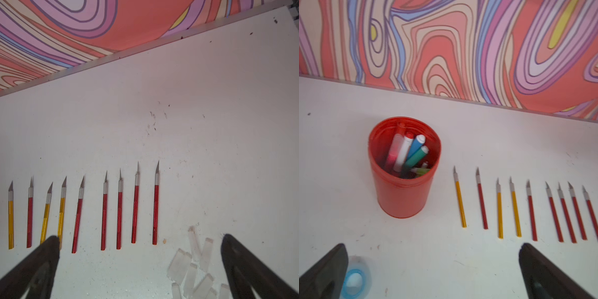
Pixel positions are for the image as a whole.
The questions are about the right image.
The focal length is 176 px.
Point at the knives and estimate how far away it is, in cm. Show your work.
Pixel: (532, 214)
Opposite edges: (528, 181), (535, 241)
Span in pixels = sqrt((535 - 528)**2 + (241 - 181)**2) = 60 px
True span ~ 13.0 cm
Depth = focal length * true span / span in pixels = 176 * 13.0 / 60 = 38.1 cm
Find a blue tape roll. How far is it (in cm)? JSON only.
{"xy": [354, 282], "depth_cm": 27.1}
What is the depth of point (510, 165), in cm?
45.8
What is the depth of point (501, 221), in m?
0.365
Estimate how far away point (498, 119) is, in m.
0.552
